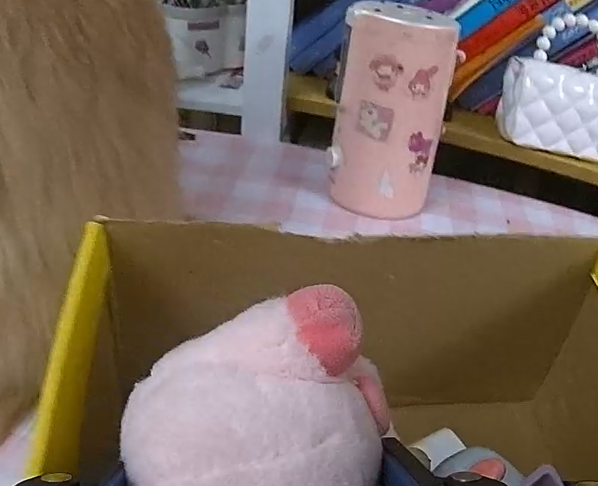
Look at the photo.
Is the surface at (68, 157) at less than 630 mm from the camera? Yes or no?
Yes

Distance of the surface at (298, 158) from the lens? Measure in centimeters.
Roughly 54.7 cm

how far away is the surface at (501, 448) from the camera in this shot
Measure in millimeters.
Roughly 290 mm

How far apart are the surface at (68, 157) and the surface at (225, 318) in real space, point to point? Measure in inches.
Roughly 4.2 in

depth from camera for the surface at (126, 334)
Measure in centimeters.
Roughly 24.7 cm

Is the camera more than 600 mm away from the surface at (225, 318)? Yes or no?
No

